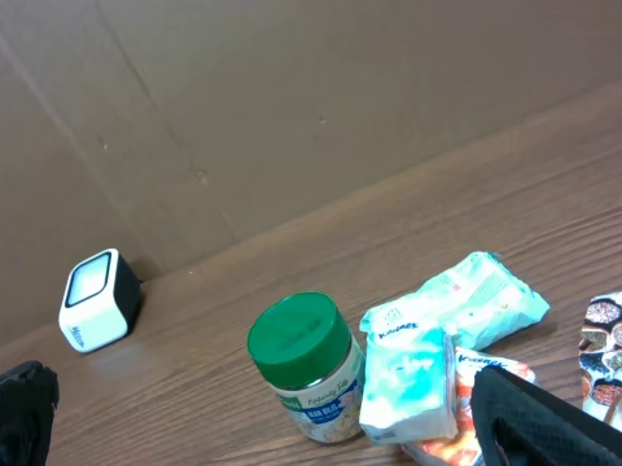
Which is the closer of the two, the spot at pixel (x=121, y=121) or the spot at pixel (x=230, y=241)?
the spot at pixel (x=121, y=121)
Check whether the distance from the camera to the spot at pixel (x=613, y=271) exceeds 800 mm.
no
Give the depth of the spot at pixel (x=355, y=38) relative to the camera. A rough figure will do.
535 mm
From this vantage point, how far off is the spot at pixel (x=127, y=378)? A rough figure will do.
465 mm
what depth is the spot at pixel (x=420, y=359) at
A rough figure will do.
252 mm
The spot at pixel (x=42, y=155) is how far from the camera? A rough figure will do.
588 mm
